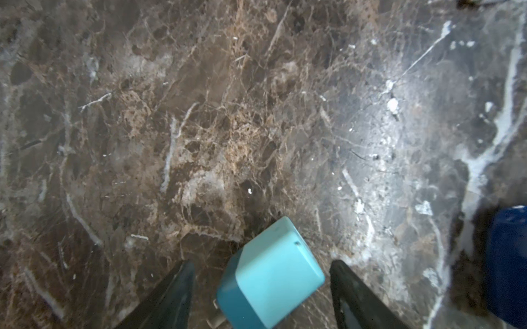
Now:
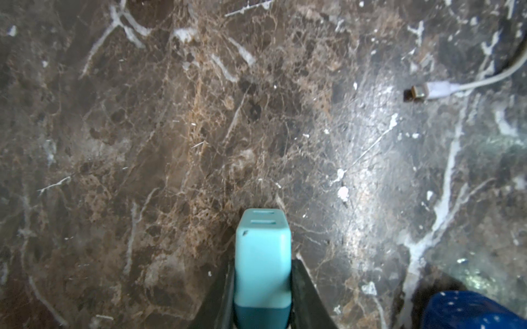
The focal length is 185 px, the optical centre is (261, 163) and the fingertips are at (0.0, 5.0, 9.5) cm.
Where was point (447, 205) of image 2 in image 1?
[509, 117]
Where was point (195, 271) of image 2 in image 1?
[235, 188]
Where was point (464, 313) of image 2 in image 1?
out of view
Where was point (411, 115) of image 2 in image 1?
[465, 22]
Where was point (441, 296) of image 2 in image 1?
[510, 210]
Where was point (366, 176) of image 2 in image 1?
[417, 87]
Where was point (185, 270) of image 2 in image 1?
[224, 187]
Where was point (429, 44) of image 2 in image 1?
out of view
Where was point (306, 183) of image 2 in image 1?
[353, 95]
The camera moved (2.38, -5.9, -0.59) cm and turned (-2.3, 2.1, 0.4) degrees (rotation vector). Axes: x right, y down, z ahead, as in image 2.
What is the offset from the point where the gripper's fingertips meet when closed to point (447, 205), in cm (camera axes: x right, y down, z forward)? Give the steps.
In image 1: (509, 117)
Lens distortion: small
Corrected for the turn = (509, 117) rotated by (2.3, -2.1, -0.4) degrees = (493, 110)
Shift in y = 110 - 205 = -95 px
Pixels from centre = 110 - 163 = -53 px
Depth = (focal length * move down - pixels from centre * move ahead) / shift = (185 * (-5.9) - (-53) * (-0.59)) / (-95) = (-1091.5 - 31.27) / (-95) = -1122.77 / (-95) = 11.8 cm
Right of the camera ≈ 11.9 cm
Down from the camera ≈ 2.5 cm
Offset = (right, down, depth) - fingertips = (11.9, 2.5, 11.8) - (0.0, 5.0, 9.5) = (11.9, -2.5, 2.3) cm
Between the fingers? no
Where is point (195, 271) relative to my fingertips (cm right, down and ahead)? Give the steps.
In image 1: (235, 188)
Lens distortion: small
Corrected for the turn = (235, 188) rotated by (2.3, -2.1, -0.4) degrees = (228, 181)
Shift in y = 181 - 271 = -90 px
Pixels from centre = 181 - 163 = 18 px
Depth = (focal length * move down - pixels from centre * move ahead) / shift = (185 * (-5.9) - 18 * (-0.59)) / (-90) = (-1091.5 - (-10.62)) / (-90) = -1080.88 / (-90) = 12.0 cm
Right of the camera ≈ -4.3 cm
Down from the camera ≈ 6.5 cm
Offset = (right, down, depth) - fingertips = (-4.3, 6.5, 12.0) - (0.0, 5.0, 9.5) = (-4.3, 1.5, 2.5) cm
Between the fingers? no
